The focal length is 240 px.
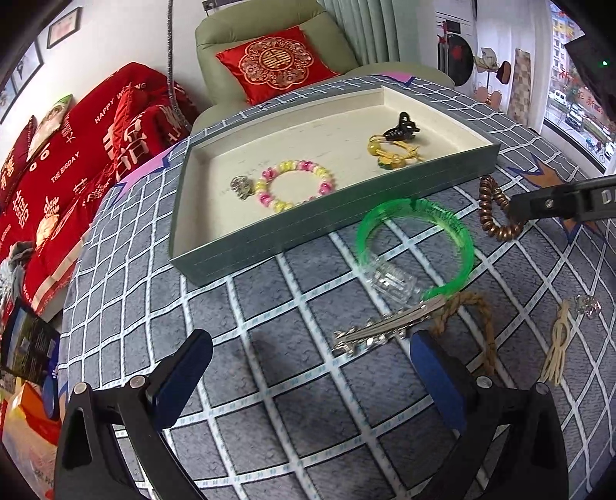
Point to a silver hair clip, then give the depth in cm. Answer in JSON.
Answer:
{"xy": [385, 331], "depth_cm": 11.5}

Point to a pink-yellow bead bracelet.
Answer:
[295, 185]

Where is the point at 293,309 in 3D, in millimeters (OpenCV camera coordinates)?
(-10, 27, 137)

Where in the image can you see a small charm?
(587, 304)

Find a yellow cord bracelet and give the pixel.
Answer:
(389, 154)

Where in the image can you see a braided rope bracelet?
[474, 319]

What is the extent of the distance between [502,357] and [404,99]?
31.1 cm

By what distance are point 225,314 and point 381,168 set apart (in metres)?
0.172

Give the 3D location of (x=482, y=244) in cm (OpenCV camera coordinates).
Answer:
(11.9, -1.3, 13.4)

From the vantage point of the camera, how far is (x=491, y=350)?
0.316 feet

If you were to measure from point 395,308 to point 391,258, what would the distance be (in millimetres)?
33

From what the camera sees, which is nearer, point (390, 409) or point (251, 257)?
point (390, 409)

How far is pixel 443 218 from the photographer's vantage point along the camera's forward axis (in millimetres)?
145

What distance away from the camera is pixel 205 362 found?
0.098 meters

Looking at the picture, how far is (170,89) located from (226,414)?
895mm

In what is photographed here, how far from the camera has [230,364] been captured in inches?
4.87

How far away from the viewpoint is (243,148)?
0.890 feet

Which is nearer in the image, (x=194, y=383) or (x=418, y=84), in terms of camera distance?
(x=194, y=383)

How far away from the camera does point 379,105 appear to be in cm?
28.6

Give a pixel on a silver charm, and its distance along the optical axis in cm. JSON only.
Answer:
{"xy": [241, 187], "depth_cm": 20.3}

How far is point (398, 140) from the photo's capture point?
207mm

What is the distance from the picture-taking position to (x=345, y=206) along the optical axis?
0.484ft

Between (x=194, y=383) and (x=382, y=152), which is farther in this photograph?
(x=382, y=152)
